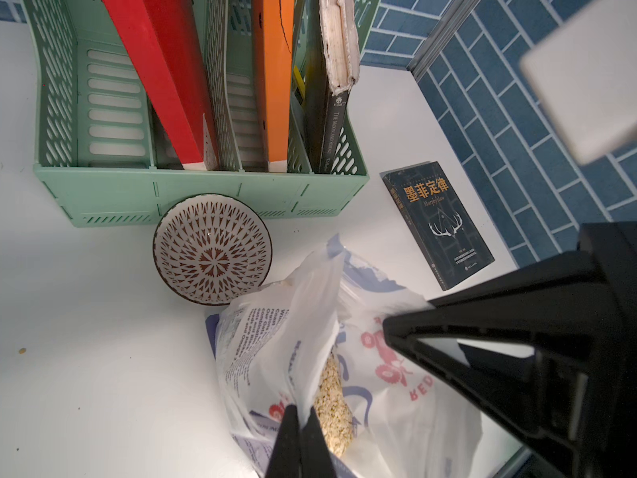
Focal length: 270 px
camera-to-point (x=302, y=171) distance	32 cm
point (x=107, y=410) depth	22 cm
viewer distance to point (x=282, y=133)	25 cm
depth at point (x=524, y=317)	10 cm
